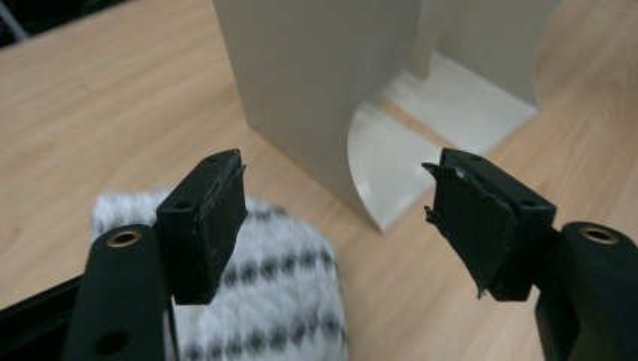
Q1. I want to know how far the spot at 249,35 is from the camera. I need it in cm. Leave out the unit.
A1. 18.1

Q2. How long would a straight line from the spot at 240,306 to the patterned cloth at 279,286 be (cm)? Leave out the unit.
A2. 2.1

Q3. What's the camera depth reading for the patterned cloth at 279,286 (cm)? Leave out the unit.
A3. 16.2

Q4. What's the distance from my viewpoint to the spot at 357,289 (cm)? Leave out the unit.
A4. 18.1

Q5. distance from the spot at 316,209 to the spot at 322,29 (cm)? Leave out the unit.
A5. 11.1

Q6. How far off is the spot at 540,127 from whoever took this picture (cm)? Leave out the unit.
A6. 25.5

